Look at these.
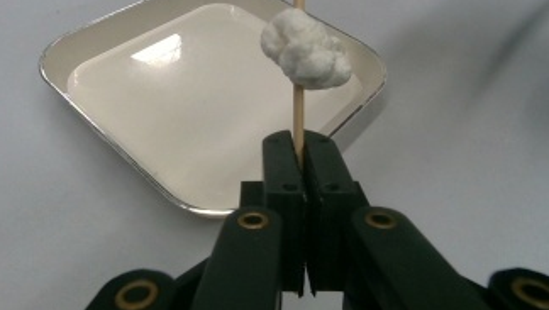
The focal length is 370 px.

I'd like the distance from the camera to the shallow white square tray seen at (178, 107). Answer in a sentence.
The shallow white square tray seen at (178, 107) is at a depth of 0.197 meters.
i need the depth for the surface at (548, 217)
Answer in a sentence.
The distance between the lens and the surface at (548, 217) is 0.184 meters.
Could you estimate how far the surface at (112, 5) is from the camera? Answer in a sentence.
The camera is separated from the surface at (112, 5) by 0.250 meters.
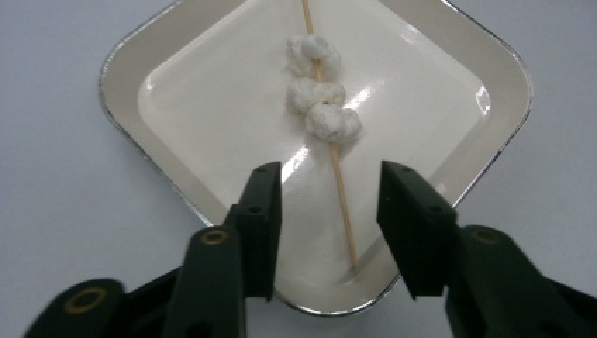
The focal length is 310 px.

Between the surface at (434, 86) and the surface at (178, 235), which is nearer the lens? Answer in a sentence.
Comparing how far the surface at (178, 235) and the surface at (434, 86) are from the camera, the nearer is the surface at (178, 235).
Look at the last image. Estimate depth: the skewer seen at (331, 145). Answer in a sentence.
The distance from the camera to the skewer seen at (331, 145) comes out to 0.140 meters.
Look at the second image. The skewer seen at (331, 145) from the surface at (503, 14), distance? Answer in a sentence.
The 3D distance between the skewer seen at (331, 145) and the surface at (503, 14) comes to 0.130 meters.
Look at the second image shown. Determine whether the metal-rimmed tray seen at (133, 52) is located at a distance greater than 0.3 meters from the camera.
No
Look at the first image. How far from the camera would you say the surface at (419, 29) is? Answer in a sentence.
Along the camera's viewing axis, the surface at (419, 29) is 0.276 meters out.
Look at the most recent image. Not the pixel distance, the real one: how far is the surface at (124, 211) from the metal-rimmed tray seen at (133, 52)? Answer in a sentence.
The distance of the surface at (124, 211) from the metal-rimmed tray seen at (133, 52) is about 0.070 meters.
